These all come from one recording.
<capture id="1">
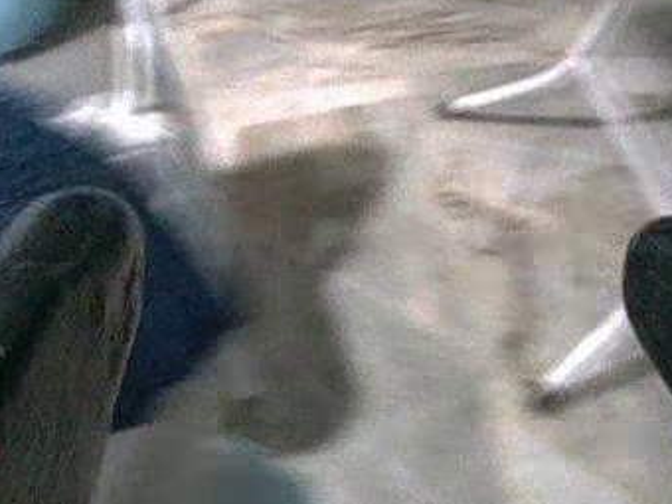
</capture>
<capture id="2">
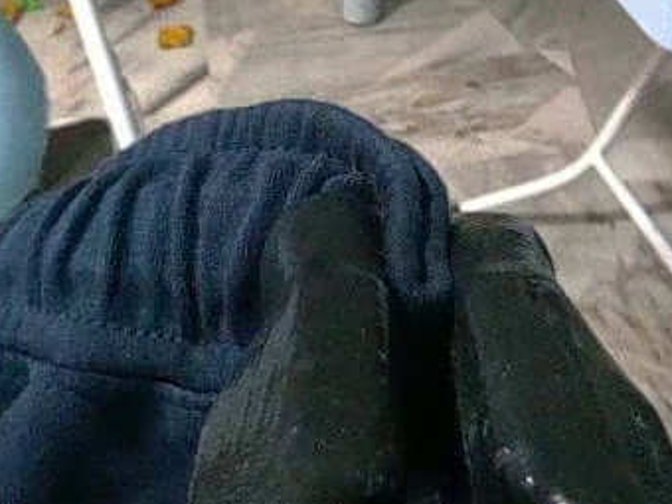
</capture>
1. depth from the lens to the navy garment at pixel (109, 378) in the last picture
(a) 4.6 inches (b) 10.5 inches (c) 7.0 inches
(a)
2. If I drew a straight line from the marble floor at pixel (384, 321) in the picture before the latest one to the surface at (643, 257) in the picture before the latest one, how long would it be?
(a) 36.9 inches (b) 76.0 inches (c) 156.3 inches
(a)
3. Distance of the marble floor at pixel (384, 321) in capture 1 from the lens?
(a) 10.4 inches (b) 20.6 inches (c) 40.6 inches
(c)
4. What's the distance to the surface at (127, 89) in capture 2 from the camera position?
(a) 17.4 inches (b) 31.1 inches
(b)
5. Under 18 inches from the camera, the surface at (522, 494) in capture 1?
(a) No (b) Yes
(a)
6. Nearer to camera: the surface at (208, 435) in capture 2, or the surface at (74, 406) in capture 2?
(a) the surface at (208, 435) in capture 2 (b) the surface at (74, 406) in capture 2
(a)
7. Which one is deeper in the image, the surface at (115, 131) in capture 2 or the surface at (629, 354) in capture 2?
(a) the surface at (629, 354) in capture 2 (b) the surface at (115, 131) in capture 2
(a)
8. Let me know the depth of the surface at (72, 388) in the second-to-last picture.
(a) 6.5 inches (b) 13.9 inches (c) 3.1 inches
(c)
